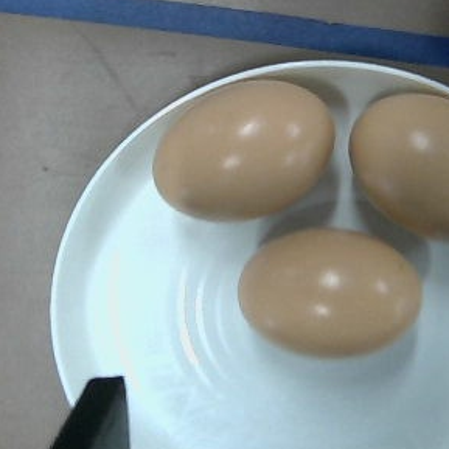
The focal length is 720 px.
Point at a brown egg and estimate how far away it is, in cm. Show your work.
Location: (246, 153)
Endpoints: (153, 168), (334, 132)
Apparent size = √((334 - 153)² + (168 - 132)²) = 185 px
True size ≈ 5.6 cm
Distance from the camera = focal length × true size / apparent size = 720 × 5.6 / 185 = 21.8 cm
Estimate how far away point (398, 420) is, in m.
0.260
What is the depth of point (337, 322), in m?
0.215
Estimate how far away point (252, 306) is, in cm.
22.2
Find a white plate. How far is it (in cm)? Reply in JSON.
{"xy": [412, 437], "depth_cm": 26.2}
